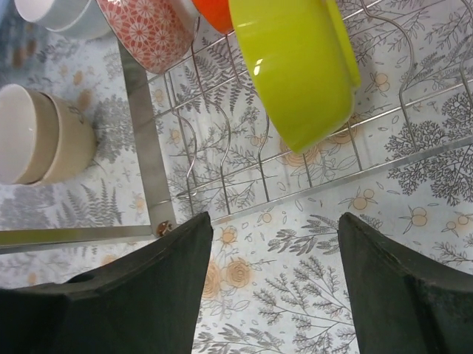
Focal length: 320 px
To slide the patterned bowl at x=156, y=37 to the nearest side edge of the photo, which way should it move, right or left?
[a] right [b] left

b

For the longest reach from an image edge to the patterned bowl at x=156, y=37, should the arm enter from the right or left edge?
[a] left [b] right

b

